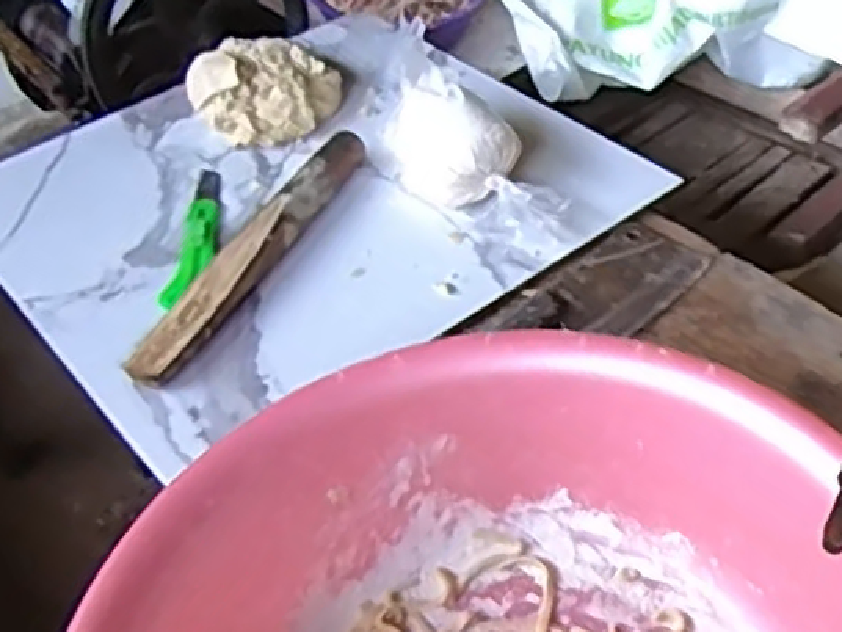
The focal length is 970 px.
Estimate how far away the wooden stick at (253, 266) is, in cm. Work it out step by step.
Edge pixels: (358, 137), (135, 381)
True size ≈ 27.0 cm
Apparent size = sqrt((358 - 135)^2 + (381 - 137)^2) = 331 px
Distance = focal length * true size / apparent size = 970 * 27.0 / 331 = 79.1 cm
